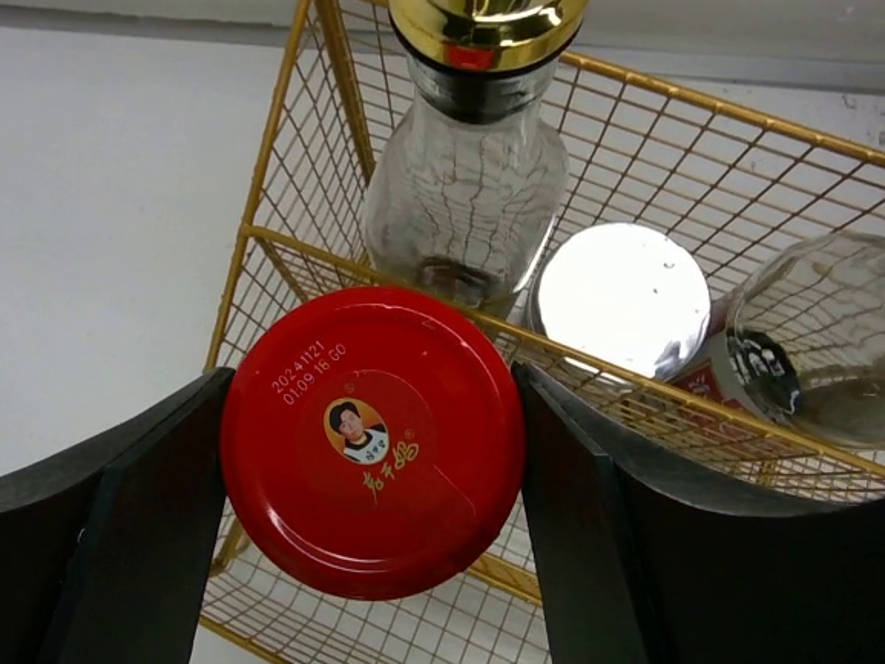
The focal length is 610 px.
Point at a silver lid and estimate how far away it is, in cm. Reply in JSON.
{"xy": [620, 295], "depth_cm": 20.3}
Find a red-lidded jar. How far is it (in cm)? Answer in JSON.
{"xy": [371, 434], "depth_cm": 12.1}
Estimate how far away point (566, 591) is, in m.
0.098
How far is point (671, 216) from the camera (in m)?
0.395
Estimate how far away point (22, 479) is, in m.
0.082
